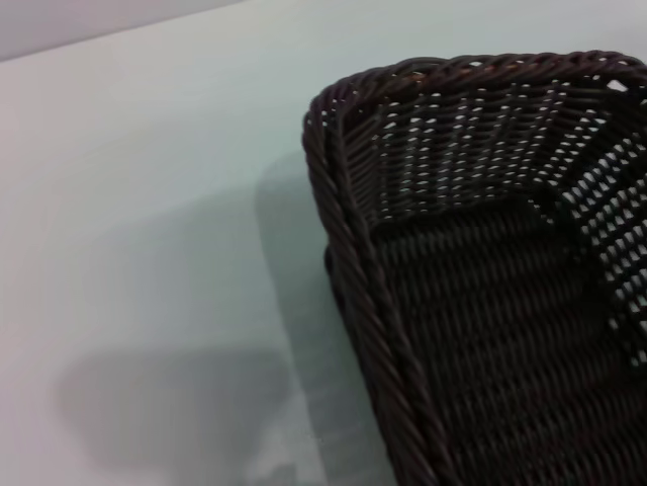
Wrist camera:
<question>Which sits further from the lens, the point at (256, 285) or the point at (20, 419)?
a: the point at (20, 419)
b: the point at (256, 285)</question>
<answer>b</answer>
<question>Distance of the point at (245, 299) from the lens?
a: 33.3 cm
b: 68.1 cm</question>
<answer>a</answer>
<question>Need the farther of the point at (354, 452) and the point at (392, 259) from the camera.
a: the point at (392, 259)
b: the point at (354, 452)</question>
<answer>a</answer>
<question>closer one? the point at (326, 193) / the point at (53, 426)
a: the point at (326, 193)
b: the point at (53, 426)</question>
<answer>a</answer>
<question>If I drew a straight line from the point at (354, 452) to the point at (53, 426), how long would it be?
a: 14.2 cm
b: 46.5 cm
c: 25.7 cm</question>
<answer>a</answer>
